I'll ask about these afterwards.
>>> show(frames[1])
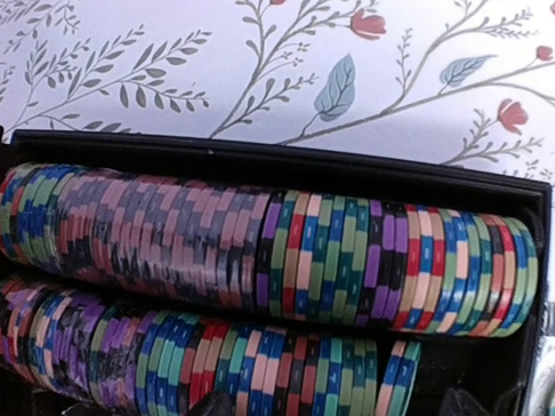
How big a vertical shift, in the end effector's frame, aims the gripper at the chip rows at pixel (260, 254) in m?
0.034 up
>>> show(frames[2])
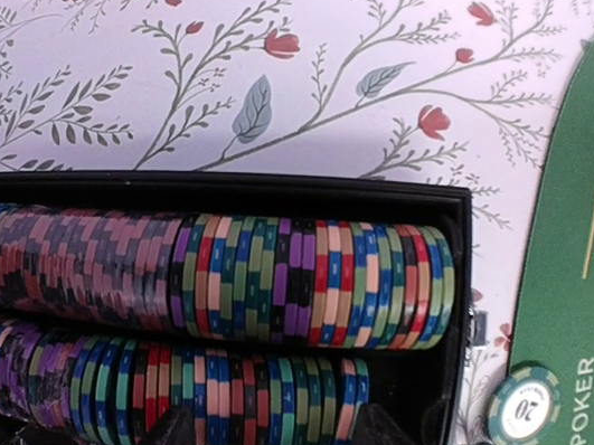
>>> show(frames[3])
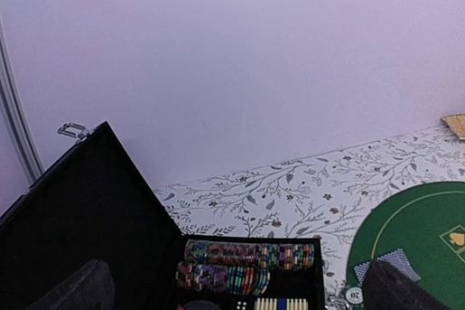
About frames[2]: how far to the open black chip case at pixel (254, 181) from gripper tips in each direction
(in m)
0.006 left / 0.051 up / 0.047 forward
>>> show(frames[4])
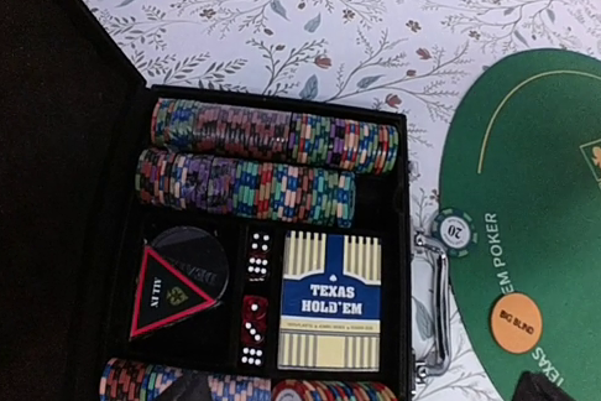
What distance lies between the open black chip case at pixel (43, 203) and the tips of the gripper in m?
0.210
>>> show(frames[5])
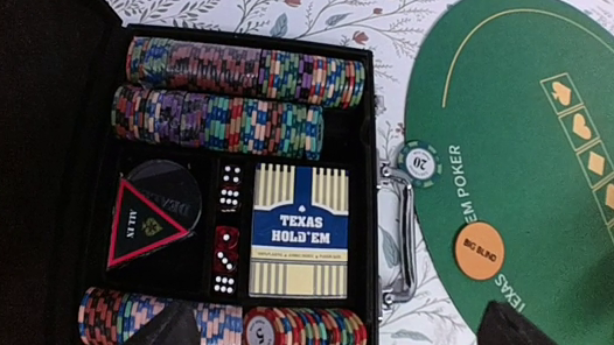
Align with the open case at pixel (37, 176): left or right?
left
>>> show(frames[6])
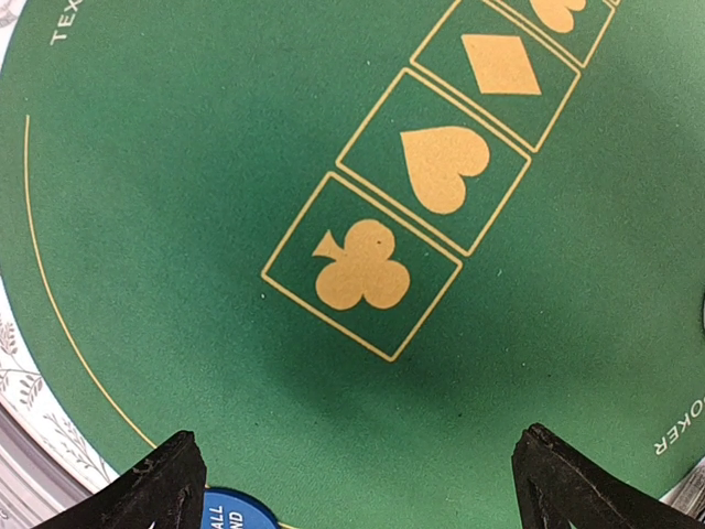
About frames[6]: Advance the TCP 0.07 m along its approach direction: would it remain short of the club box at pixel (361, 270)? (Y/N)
N
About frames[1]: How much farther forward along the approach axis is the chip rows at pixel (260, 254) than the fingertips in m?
0.023
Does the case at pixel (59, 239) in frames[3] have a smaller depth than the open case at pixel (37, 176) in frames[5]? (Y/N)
N
